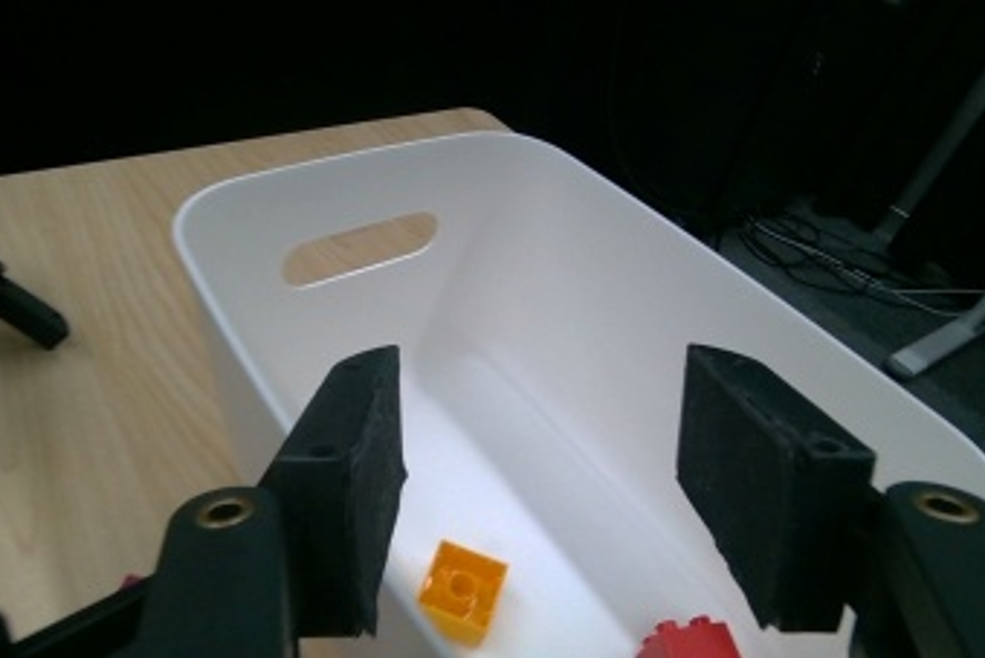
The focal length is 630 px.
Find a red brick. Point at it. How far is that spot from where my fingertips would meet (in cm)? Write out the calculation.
Where the fingertips would meet: at (538, 384), depth ~ 11.2 cm
Red brick: at (685, 656), depth ~ 24.9 cm
Ahead = object depth - fingertip depth = 24.9 - 11.2 = 13.7 cm
Right of the fingertips ~ 6.9 cm
Down from the fingertips ~ 11.6 cm
Distance = sqrt(ahead**2 + right**2 + down**2) = sqrt(13.7**2 + 6.9**2 + 11.6**2) = 19.2 cm
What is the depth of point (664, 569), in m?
0.31
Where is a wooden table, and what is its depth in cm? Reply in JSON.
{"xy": [94, 334], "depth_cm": 36.4}
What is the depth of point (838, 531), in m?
0.07
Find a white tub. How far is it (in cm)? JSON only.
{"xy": [638, 288], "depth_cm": 29.3}
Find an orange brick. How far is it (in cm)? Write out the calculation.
Location: (462, 592)
Edge pixels: (424, 579), (494, 607)
Apparent size = sqrt((494 - 424)**2 + (607 - 579)**2) = 75 px
Physical size ~ 3.2 cm
Depth = focal length * physical size / apparent size = 630 * 3.2 / 75 = 26.9 cm
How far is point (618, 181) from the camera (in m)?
1.76
